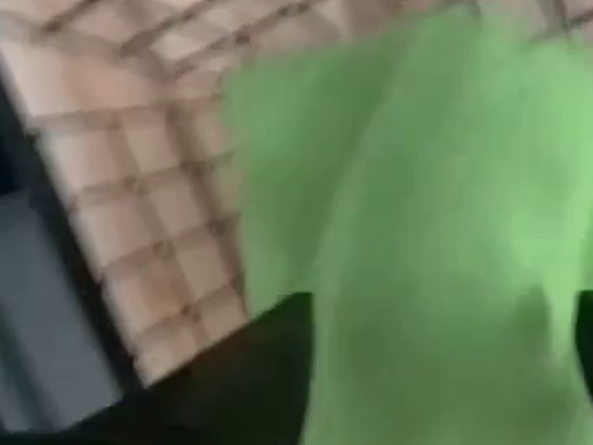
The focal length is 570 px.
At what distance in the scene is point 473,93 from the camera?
0.352ft

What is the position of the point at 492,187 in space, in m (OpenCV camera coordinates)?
(0.039, -0.007, 0.109)

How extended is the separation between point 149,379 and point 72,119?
0.469 ft

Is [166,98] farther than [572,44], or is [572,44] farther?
[166,98]

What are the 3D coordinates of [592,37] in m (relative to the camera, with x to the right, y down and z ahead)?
(0.108, -0.068, 0.193)

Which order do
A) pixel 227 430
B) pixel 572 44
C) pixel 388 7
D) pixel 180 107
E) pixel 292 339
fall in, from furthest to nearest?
pixel 180 107
pixel 388 7
pixel 572 44
pixel 292 339
pixel 227 430

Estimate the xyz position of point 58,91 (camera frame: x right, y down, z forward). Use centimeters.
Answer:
(-11.7, -6.6, 31.1)

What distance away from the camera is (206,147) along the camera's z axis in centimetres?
27.9

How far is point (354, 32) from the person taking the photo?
0.233 meters

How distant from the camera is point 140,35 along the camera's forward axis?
0.281 meters

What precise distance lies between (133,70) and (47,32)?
5.2cm

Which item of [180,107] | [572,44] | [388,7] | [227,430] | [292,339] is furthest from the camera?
[180,107]

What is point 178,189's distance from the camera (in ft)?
0.956

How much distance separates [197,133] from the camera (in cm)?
27.9

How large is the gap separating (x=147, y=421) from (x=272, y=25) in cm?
21.3

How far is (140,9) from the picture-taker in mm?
278

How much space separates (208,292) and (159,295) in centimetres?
3.0

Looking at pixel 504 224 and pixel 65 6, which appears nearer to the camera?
pixel 504 224

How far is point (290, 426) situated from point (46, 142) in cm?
27.4

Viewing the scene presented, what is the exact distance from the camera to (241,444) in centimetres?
7.2

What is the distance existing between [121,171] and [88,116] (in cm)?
3.2

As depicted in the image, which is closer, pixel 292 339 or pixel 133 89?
pixel 292 339

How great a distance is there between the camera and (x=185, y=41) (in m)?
0.271
